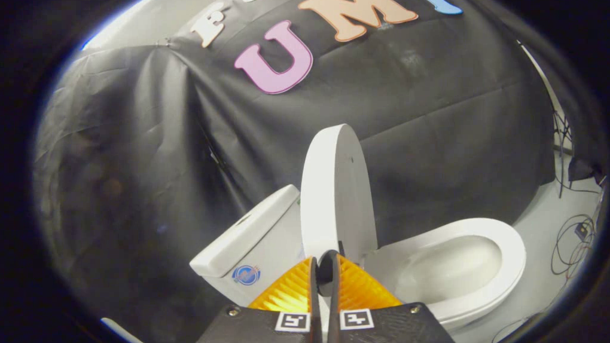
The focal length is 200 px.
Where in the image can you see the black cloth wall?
(176,141)

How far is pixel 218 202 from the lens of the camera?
37.5cm

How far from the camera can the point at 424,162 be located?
13.02 inches

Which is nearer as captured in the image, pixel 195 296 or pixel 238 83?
pixel 195 296

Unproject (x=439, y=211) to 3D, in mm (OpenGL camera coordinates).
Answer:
(291, -95, -345)

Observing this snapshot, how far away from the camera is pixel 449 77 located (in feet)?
0.845

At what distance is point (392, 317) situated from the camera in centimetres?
5.2

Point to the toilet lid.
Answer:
[336,186]

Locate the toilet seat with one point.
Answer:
[499,231]

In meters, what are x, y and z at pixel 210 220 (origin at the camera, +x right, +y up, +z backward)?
(-0.191, -0.108, -0.348)

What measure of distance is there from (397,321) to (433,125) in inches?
14.49

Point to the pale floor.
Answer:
(541, 225)

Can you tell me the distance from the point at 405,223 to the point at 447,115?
0.284m

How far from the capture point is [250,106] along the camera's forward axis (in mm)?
434

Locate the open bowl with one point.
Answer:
(451,268)

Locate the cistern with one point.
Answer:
[247,243]

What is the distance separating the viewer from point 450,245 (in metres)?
0.186

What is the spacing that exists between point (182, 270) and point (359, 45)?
2.060ft

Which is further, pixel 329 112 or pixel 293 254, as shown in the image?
pixel 329 112

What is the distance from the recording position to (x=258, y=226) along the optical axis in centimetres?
17.3

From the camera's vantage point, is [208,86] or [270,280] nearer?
[270,280]

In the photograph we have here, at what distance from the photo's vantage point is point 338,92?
0.356 metres

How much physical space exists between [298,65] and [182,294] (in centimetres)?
60.7
